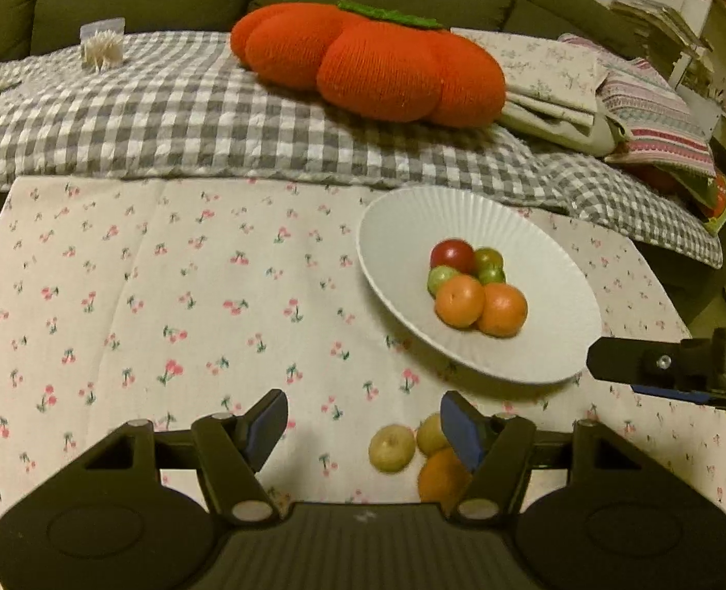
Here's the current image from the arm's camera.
What is the distance between the camera and the spot at pixel (502, 411)? Tell me briefly.
Roughly 24.4 centimeters from the viewpoint.
Range to the spot at pixel (225, 9)? Tell me briefly.
Roughly 62.0 centimeters from the viewpoint.
Tell me whether the spot at pixel (564, 410) is closer to the camera than the spot at pixel (135, 533).
No.
Which is further off, the spot at pixel (573, 233) or the spot at pixel (290, 288)? Answer in a sentence.
The farther one is the spot at pixel (573, 233).
depth from camera for the spot at pixel (496, 87)
Tell me briefly.
Maybe 39.1 centimeters.
Please compute the straight-line distance between the spot at pixel (135, 533) and the spot at pixel (290, 288). Tell me briefly.
Estimated: 22.9 centimeters.
Find the real distance, not the image one, between the spot at pixel (496, 87) and the spot at pixel (225, 9). Answer in a sentence.
They're about 62.7 centimeters apart.
